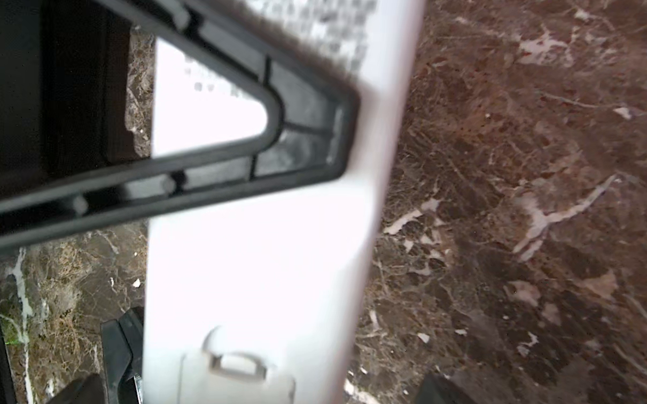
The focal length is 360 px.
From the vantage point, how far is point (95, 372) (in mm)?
250

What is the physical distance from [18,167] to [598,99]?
1.004 feet

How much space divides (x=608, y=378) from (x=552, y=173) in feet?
0.346

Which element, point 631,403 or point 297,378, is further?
point 631,403

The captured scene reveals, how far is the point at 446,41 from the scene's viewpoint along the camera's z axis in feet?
0.969

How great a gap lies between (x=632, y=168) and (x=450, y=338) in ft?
0.456

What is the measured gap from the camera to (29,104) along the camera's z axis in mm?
58

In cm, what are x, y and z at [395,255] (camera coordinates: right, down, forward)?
(4.4, 3.3, 24.6)

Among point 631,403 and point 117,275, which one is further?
point 117,275

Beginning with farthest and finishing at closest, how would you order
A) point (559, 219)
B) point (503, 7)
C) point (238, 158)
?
point (503, 7) → point (559, 219) → point (238, 158)

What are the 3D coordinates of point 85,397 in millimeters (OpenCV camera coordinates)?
(-56, 43, 77)

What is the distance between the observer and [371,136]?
6.7 cm

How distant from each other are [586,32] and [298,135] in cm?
29.5

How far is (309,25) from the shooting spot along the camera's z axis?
0.062 m

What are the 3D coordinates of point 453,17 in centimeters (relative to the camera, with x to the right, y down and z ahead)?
(9.8, -13.5, 30.2)

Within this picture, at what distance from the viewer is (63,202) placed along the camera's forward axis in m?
0.056

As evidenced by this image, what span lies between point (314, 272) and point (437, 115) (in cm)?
22.9

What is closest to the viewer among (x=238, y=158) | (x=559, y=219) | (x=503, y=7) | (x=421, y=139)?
(x=238, y=158)

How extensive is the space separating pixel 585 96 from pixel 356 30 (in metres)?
0.256

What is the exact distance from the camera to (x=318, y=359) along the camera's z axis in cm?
7.7

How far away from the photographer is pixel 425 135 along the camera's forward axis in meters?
0.271

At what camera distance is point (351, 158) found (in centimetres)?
6.8

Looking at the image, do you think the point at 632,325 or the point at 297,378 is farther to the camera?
the point at 632,325
